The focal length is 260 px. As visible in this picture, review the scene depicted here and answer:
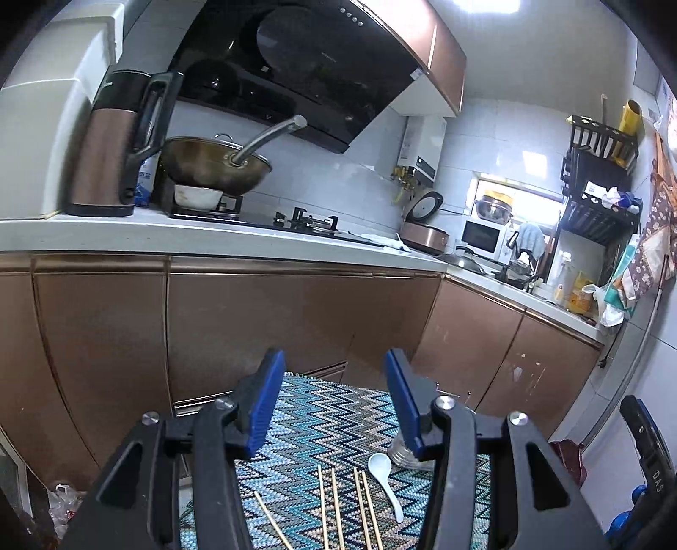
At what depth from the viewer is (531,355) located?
0.895m

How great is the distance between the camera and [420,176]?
1.549 meters

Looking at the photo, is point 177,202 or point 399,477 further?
point 177,202

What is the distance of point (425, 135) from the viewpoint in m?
1.415

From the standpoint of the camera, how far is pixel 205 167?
1.658ft

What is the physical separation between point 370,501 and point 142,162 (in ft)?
2.241

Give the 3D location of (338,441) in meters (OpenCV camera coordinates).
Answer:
(0.007, 0.315, 0.458)

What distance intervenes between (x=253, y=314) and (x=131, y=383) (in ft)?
1.010

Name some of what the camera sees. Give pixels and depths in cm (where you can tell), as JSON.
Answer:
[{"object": "chopsticks", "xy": [338, 508], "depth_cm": 30.1}, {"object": "holder", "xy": [402, 453]}]

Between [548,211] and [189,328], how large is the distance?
6.573ft

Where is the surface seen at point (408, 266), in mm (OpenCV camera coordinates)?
(262, -68, 900)

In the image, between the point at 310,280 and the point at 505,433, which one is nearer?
the point at 505,433

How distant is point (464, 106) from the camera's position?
1.516m

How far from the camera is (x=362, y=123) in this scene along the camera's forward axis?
3.365ft

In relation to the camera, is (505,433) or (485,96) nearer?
(505,433)

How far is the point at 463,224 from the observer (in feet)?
5.375

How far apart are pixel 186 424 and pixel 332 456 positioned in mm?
444

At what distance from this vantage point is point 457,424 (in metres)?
0.068
